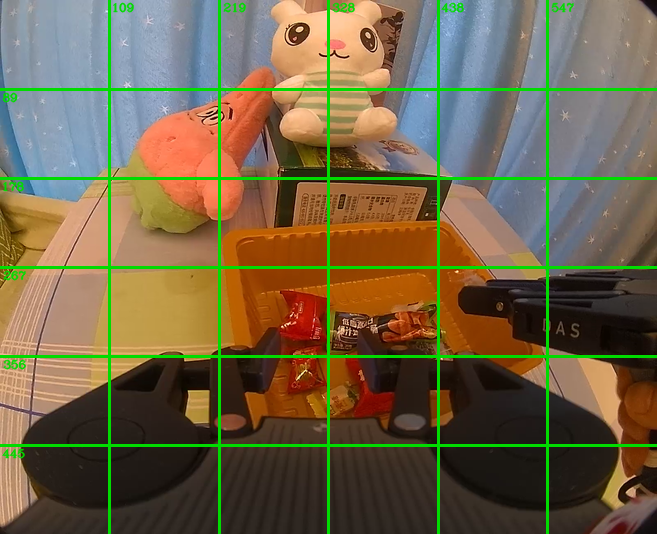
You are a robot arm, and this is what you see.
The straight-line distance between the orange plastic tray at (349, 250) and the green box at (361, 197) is 5.8 cm.
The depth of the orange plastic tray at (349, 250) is 32.8 cm.
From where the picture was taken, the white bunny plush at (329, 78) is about 25.9 cm away.
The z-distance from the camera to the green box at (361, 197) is 31.5 cm.
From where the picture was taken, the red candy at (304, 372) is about 24.1 cm away.
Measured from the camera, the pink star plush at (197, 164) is 30.8 cm away.
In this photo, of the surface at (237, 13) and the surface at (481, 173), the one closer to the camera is the surface at (237, 13).
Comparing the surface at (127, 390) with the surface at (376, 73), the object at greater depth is the surface at (376, 73).
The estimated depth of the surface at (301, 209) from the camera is 30.6 cm.
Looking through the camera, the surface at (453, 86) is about 54.8 cm away.
